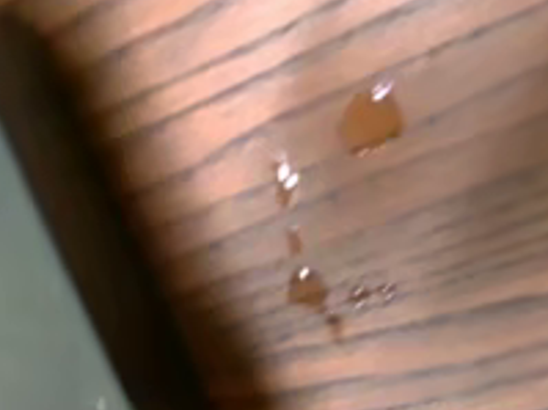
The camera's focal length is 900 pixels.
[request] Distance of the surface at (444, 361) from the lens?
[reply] 202 millimeters
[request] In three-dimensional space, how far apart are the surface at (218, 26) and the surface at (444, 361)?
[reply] 90 millimeters
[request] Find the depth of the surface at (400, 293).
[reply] 200 millimeters
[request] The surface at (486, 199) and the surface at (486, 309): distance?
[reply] 25 millimeters
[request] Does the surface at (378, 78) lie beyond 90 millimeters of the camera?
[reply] yes
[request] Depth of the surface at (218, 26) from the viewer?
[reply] 193 millimeters
